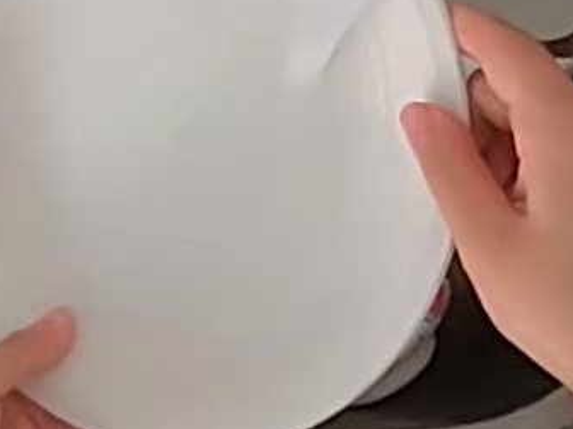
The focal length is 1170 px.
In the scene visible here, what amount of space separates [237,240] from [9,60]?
113 millimetres

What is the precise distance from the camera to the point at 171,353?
0.436 metres

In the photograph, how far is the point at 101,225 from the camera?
450 mm

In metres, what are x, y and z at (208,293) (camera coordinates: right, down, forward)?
(-0.028, 0.029, 0.431)

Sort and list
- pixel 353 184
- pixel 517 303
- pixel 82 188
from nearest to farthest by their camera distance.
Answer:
pixel 517 303 → pixel 353 184 → pixel 82 188

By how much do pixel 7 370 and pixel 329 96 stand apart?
158 millimetres

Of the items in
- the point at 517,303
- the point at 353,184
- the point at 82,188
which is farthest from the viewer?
the point at 82,188

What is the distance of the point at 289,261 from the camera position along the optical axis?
415 millimetres

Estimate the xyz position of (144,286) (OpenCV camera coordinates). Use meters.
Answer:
(-0.053, 0.027, 0.442)

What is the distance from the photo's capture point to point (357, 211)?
0.399 m

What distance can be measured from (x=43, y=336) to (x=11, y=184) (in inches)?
2.39

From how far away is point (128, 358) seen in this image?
443 mm

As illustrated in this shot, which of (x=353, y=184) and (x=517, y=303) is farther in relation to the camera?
(x=353, y=184)

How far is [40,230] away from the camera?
45.8 cm

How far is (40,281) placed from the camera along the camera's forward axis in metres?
0.460

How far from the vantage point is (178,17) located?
1.393ft

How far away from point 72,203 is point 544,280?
0.664 ft

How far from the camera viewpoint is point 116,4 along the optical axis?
430mm

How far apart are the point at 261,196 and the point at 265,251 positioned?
0.020 metres

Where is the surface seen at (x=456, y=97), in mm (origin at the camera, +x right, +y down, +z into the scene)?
(53, -36, 363)

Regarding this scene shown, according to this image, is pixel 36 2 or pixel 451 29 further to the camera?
pixel 36 2

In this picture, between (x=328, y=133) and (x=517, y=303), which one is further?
(x=328, y=133)

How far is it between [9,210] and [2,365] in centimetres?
6.1
